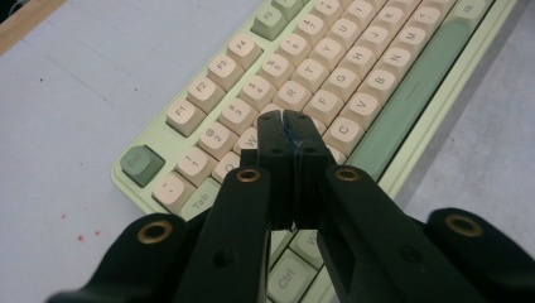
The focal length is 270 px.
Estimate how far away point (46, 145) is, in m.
0.219
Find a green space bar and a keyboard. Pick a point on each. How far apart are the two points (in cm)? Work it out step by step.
Green space bar: at (372, 154), depth ≈ 14.0 cm
Keyboard: at (362, 63), depth ≈ 16.1 cm
Gap across the image ≈ 5.3 cm
Depth gap = 16.1 − 14.0 = 2.1 cm
Total distance = √(gap across the image² + depth gap²) = √(5.3² + 2.1²) = 5.7 cm
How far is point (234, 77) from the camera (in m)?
0.170
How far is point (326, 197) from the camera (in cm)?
7.8
